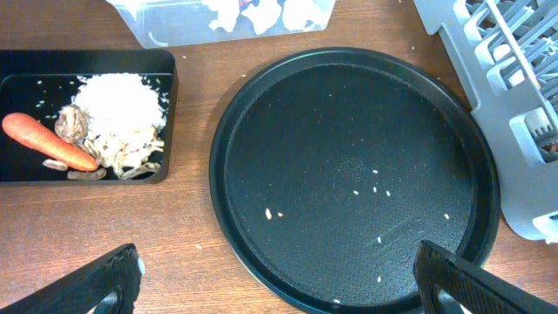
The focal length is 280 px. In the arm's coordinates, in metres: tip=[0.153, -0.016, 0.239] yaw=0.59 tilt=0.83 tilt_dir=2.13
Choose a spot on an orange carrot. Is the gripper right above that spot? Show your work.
Orange carrot: pixel (23, 129)
Spot straight below the gripper: (273, 265)
Gap right in the image ≈ -0.305 m
Gap up in the image ≈ 0.150 m
Image right, in the arm's axes = (cos(yaw), sin(yaw)) = (cos(0.59), sin(0.59)) = (0.831, 0.556)
Image up, in the arm's axes = (-sin(yaw), cos(yaw)) = (-0.556, 0.831)
Move = gap right * image right + gap up * image up = -0.305 * (0.831, 0.556) + 0.150 * (-0.556, 0.831) = (-0.337, -0.045) m
Target = tip + move = (0.153, -0.016) + (-0.337, -0.045) = (-0.184, -0.061) m
Distance to move = sqrt((-0.337)^2 + (-0.045)^2) = 0.340 m
Lined up (within 0.02 m)? 0.340 >= 0.02, so no
